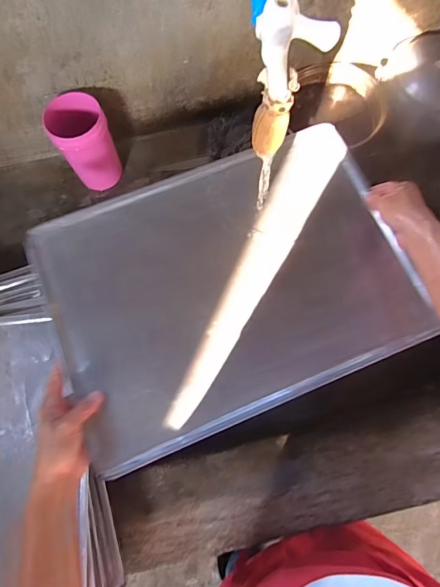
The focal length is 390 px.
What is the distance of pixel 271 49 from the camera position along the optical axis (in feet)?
1.109

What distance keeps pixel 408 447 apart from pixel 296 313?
25.9 cm

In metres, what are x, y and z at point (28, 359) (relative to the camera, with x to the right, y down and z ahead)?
(-0.275, 0.095, 0.553)

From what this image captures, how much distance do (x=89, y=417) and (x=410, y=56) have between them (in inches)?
27.28

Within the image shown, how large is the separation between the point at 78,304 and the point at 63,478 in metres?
0.198

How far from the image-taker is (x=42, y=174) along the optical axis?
709mm

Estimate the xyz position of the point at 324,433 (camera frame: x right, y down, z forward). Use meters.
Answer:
(0.153, 0.204, 0.562)

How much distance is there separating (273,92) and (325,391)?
40.8 cm

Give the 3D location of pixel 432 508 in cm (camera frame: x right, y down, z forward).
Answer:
(62.7, 63.2, 113.4)

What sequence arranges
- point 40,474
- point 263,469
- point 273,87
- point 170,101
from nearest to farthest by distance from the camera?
1. point 273,87
2. point 40,474
3. point 263,469
4. point 170,101

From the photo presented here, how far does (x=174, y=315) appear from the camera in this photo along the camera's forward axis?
1.599 ft

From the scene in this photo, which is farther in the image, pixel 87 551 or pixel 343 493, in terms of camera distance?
pixel 343 493

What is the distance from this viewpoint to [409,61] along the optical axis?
60.3 cm

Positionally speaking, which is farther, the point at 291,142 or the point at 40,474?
the point at 291,142

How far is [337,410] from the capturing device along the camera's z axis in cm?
56.5

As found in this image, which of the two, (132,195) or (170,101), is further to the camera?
(170,101)

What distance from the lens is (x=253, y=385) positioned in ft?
1.546

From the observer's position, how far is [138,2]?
506mm

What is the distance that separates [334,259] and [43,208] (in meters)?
0.509

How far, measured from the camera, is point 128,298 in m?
0.491

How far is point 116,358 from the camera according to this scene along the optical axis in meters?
0.467

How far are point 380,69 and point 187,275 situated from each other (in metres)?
0.470

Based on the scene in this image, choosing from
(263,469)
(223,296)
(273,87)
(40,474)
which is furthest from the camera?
(263,469)
